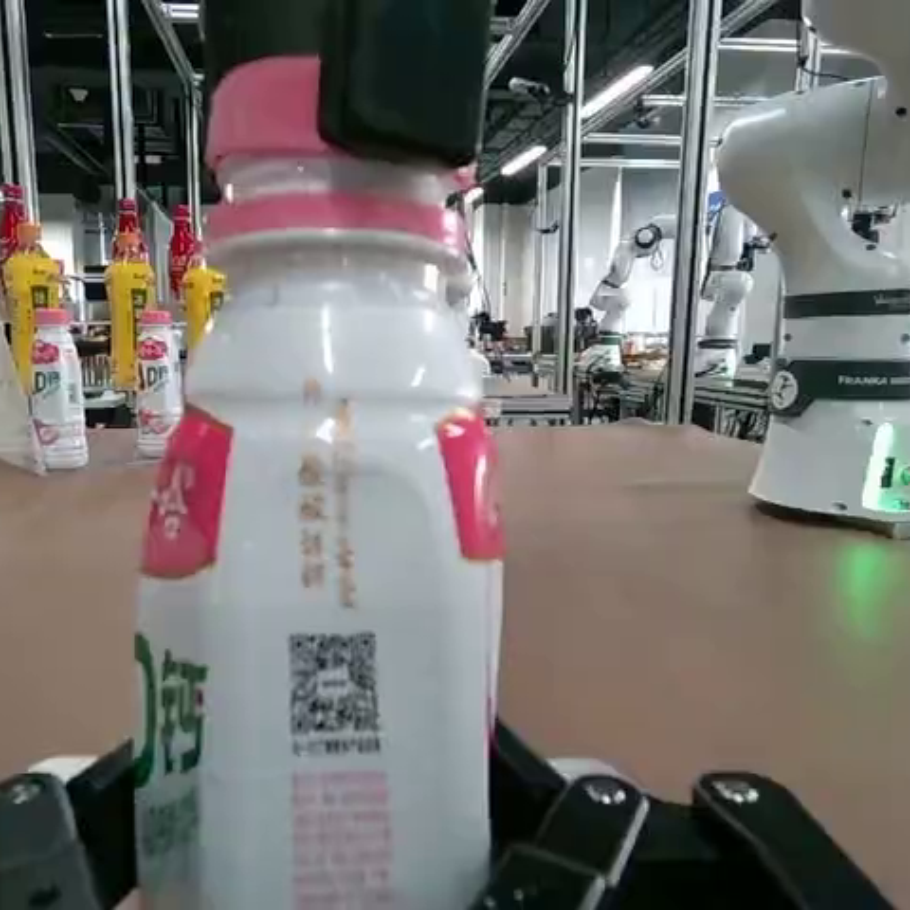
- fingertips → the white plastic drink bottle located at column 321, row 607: 2.7 inches
